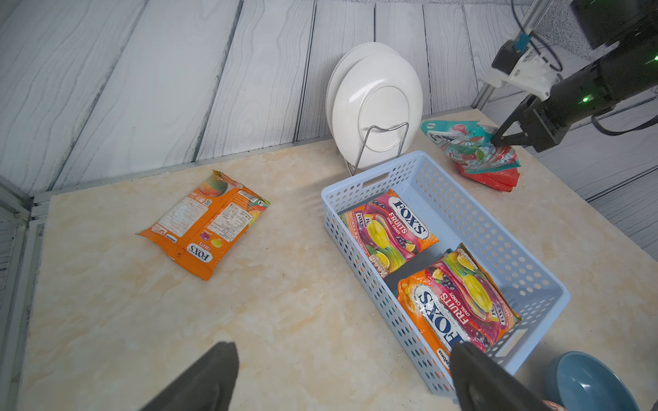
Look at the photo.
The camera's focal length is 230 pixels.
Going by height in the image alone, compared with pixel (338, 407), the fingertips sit higher.
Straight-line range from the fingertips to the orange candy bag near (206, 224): 36 centimetres.
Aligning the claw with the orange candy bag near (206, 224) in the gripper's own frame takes 22 centimetres left and 10 centimetres down.
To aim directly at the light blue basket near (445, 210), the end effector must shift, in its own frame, down.
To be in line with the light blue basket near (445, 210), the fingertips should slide 23 centimetres right.
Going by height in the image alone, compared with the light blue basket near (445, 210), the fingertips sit lower.
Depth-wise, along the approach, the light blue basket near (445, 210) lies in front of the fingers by 37 centimetres.
